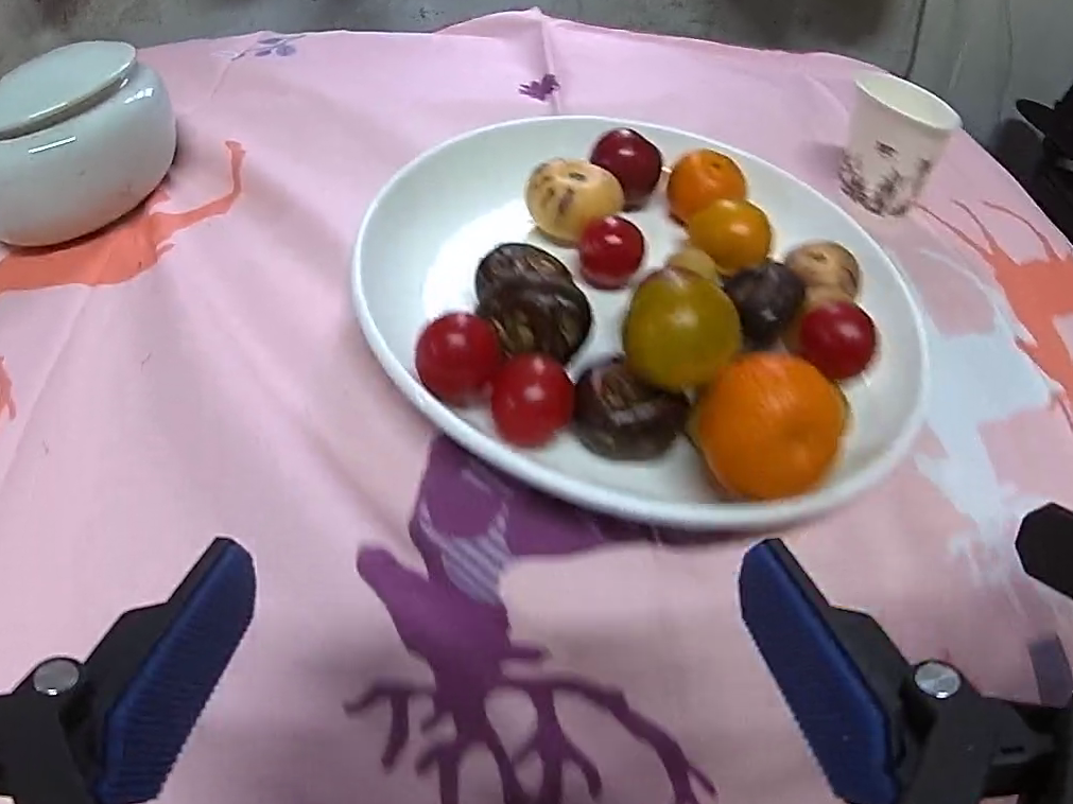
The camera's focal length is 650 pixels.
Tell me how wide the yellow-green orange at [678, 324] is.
About 3.9 cm
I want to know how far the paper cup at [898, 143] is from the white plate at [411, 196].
About 28.0 cm
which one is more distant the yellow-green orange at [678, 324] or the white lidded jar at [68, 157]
The white lidded jar
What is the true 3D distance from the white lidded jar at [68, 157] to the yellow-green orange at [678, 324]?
About 30.2 cm
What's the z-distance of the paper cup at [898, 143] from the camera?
About 31.3 cm
